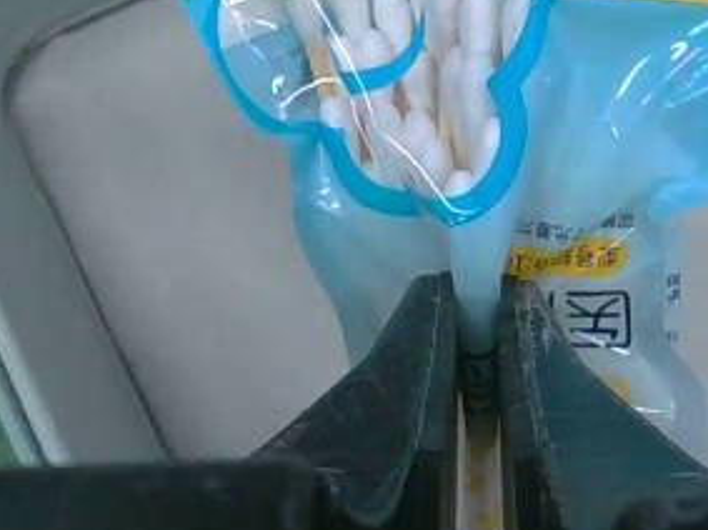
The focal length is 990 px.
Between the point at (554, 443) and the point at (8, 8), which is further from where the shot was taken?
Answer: In terms of distance to the camera, between the point at (8, 8) and the point at (554, 443) the larger belongs to the point at (8, 8).
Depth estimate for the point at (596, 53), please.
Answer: From the lens, the point at (596, 53) is about 12.9 cm away.
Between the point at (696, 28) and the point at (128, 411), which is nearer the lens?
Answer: Measured from the camera, the closer of the point at (128, 411) and the point at (696, 28) is the point at (696, 28).
